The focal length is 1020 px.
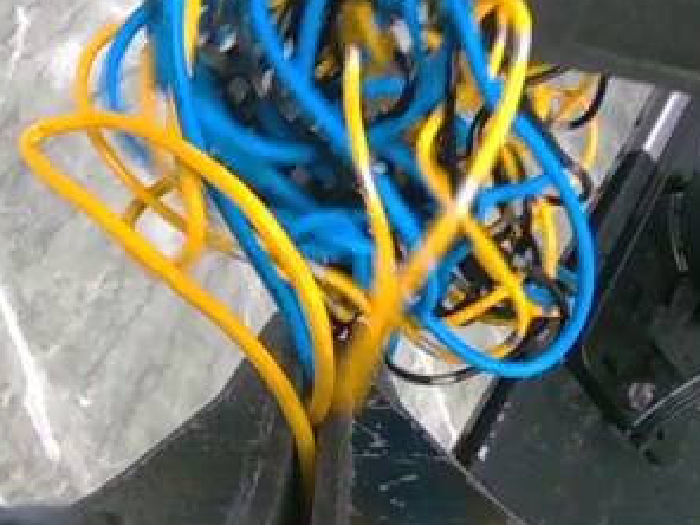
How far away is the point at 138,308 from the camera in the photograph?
0.283 meters

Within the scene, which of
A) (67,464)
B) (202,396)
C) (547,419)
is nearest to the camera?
(67,464)

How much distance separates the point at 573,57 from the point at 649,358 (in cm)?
28.6

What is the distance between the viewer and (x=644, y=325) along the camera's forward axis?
16.14 inches

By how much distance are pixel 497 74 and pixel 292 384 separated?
4.5 centimetres

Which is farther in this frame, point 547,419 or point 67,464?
point 547,419

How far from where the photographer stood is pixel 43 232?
26.9 cm

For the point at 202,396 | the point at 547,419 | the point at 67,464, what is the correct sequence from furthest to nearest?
1. the point at 547,419
2. the point at 202,396
3. the point at 67,464

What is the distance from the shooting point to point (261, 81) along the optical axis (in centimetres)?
12.0

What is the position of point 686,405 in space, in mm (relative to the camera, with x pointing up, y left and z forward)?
(-58, -137, 415)

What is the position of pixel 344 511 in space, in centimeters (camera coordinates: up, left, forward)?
(-1.9, 0.0, 8.0)

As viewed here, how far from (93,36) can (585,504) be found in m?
0.239

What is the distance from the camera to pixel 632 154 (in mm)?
441

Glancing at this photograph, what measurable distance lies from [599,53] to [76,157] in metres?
0.174

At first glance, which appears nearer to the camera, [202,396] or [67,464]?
[67,464]

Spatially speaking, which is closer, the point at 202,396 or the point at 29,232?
the point at 29,232

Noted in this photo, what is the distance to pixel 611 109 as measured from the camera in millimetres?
445

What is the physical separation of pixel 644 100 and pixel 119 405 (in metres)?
0.296

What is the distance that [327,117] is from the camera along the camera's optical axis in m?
0.115

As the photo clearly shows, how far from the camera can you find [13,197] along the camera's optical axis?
26.5 centimetres

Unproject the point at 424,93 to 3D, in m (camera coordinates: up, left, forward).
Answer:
(0.020, -0.009, 0.119)

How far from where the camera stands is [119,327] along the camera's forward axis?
278mm
